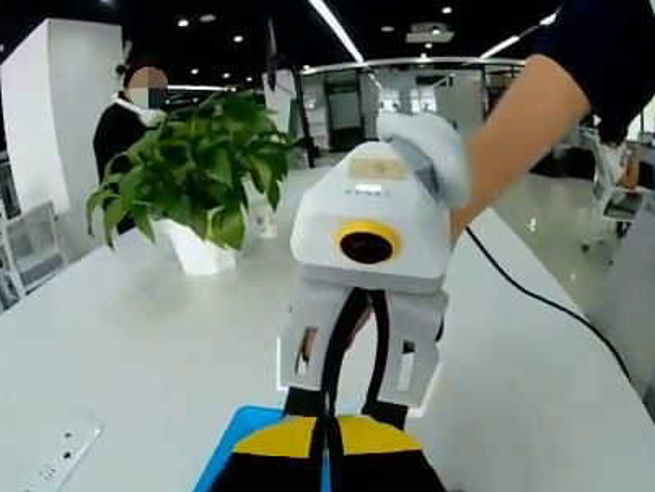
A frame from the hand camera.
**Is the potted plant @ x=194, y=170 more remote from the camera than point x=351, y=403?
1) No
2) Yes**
2)

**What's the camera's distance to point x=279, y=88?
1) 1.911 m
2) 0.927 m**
1)

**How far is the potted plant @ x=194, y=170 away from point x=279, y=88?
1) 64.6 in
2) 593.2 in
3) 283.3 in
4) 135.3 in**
1)

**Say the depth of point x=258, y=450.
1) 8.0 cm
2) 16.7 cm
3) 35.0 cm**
1)

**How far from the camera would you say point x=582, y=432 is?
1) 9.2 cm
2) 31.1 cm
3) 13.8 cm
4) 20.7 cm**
4)

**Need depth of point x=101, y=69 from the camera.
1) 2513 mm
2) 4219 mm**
1)

